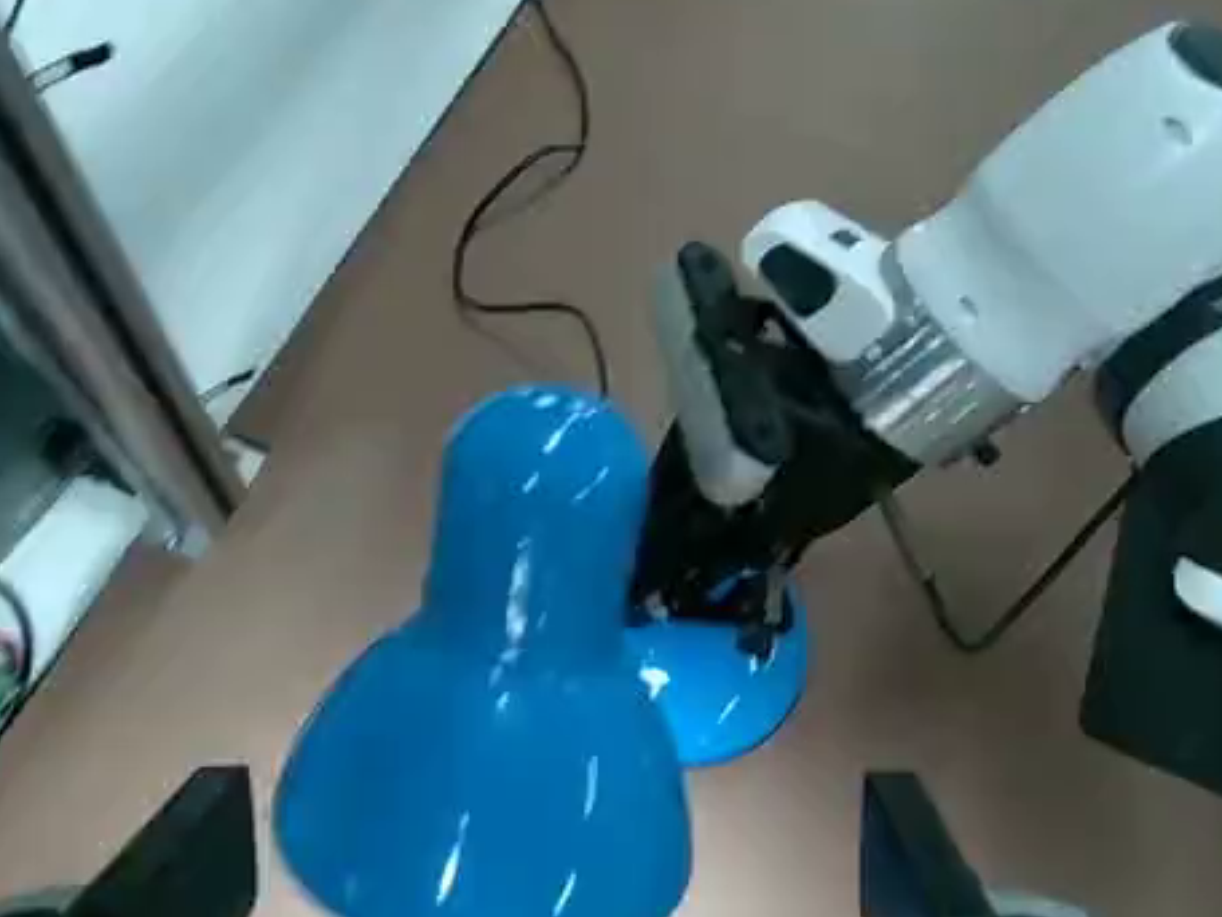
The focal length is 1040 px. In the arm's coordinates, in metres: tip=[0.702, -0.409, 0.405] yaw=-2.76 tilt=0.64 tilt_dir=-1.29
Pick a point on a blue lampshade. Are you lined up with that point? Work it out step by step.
Blue lampshade: pixel (481, 803)
Spot straight below the gripper: (558, 858)
Gap right in the image: about -0.017 m
Gap up in the image: about 0.011 m
Image right, in the arm's axes = (cos(yaw), sin(yaw)) = (cos(-2.76), sin(-2.76)) = (-0.928, -0.372)
Image up, in the arm's axes = (-sin(yaw), cos(yaw)) = (0.372, -0.928)
Move = gap right * image right + gap up * image up = -0.017 * (-0.928, -0.372) + 0.011 * (0.372, -0.928) = (0.020, -0.004) m
New position = tip + move = (0.702, -0.409) + (0.020, -0.004) = (0.722, -0.413) m
Distance to move = sqrt(0.020^2 + (-0.004)^2) = 0.02040 m
Lined up (within 0.02 m)? 0.02040 >= 0.02, so no
